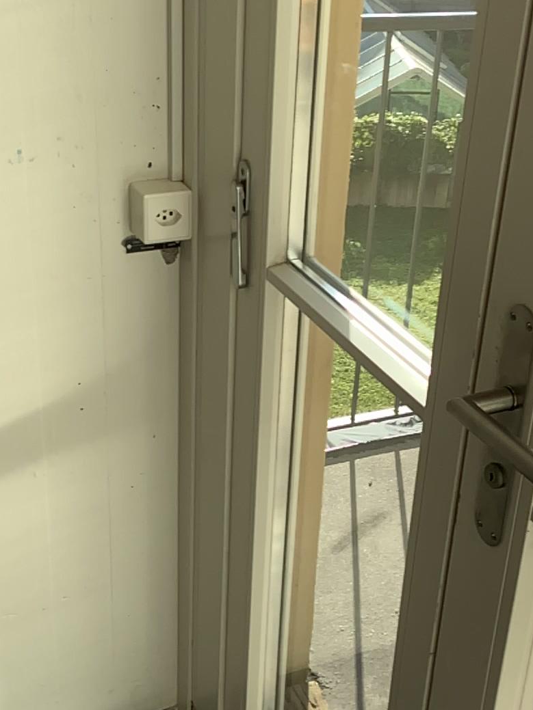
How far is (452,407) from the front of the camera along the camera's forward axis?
3.25 ft

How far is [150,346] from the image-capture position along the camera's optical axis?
5.28ft

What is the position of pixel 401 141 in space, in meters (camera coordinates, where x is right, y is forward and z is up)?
(0.20, 1.65, 0.32)

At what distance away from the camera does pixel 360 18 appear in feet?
5.00

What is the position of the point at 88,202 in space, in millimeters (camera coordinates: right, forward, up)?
(-239, 1471, 205)

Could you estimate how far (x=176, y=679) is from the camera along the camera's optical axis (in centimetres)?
190

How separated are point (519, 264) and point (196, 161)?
658 mm

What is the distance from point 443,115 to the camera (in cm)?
165

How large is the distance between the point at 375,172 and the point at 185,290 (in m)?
0.36

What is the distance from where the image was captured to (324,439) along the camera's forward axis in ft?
6.02

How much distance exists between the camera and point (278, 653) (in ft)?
5.75

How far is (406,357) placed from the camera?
1182mm

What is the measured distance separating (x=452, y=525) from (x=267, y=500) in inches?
20.3

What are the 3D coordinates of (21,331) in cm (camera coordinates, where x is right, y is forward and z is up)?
(-34, 151, 3)

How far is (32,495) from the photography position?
1633 millimetres
